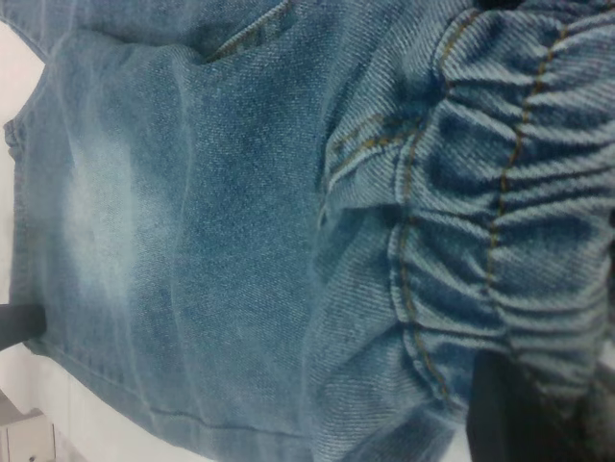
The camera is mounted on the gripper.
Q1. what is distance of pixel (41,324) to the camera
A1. 442 mm

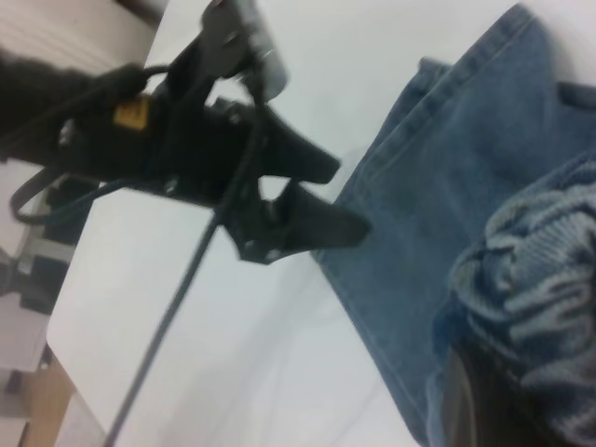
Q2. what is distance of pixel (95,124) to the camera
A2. 290 mm

